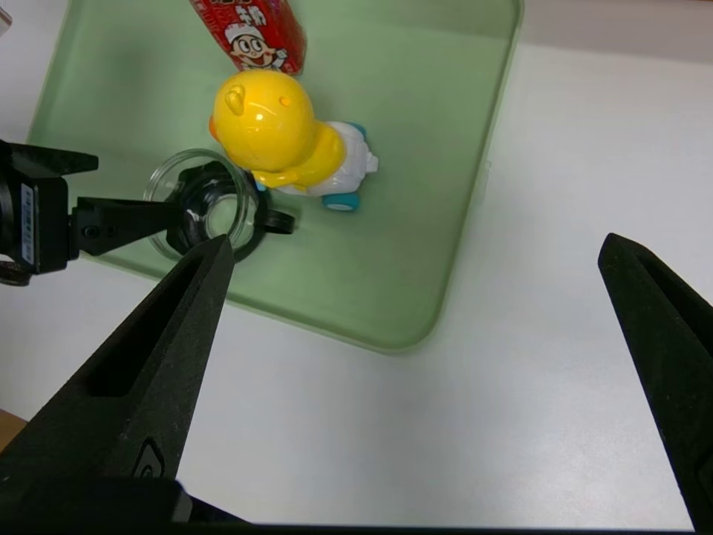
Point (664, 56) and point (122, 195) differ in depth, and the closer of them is point (664, 56).
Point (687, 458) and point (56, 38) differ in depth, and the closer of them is point (687, 458).
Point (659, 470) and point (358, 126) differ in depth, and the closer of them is point (659, 470).
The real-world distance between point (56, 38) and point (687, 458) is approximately 54.7cm.
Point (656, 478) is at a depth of 26.9cm.
